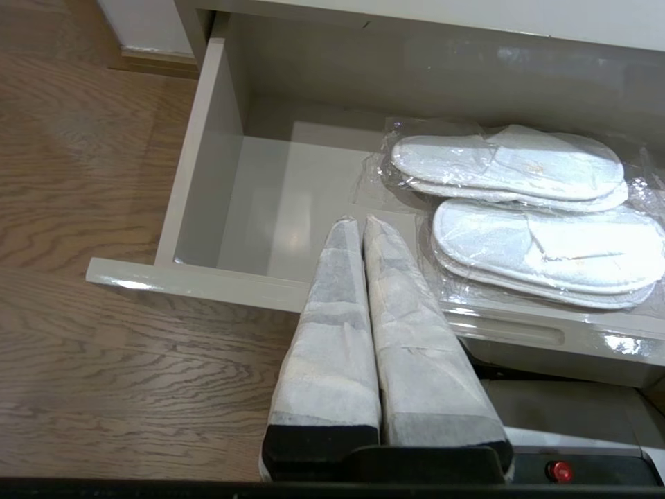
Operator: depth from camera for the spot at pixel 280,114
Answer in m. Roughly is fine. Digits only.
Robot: 0.61
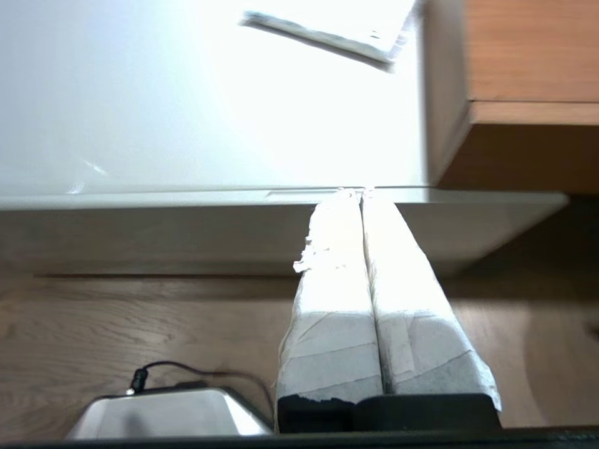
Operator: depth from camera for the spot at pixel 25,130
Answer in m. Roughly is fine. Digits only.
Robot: 0.50
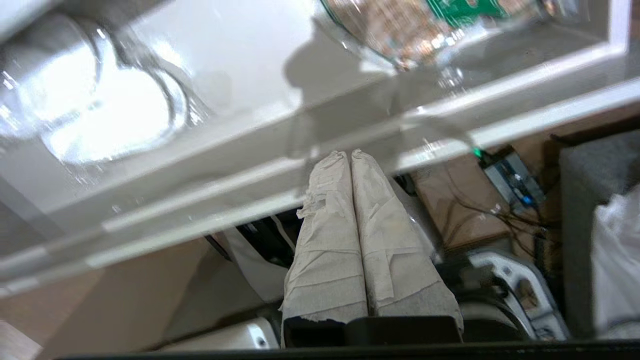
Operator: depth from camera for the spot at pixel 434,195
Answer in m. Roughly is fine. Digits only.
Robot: 1.04
